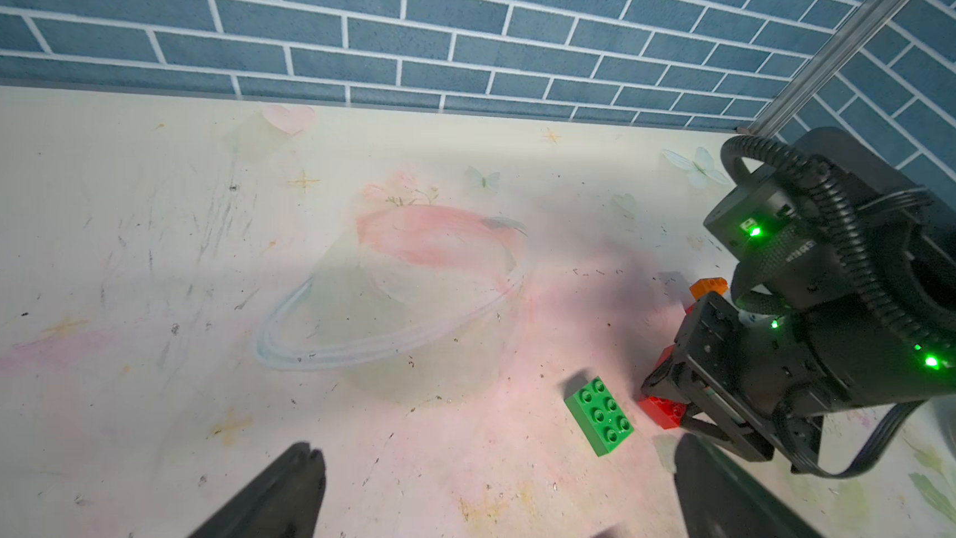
Operator: Determine whether the small green lego brick is narrower than 3 in. Answer in JSON.
Robot: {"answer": true}
Operator: Could you estimate how far the small green lego brick is from the camera? Give it in inches. Answer in JSON.
Robot: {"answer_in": 11.8}
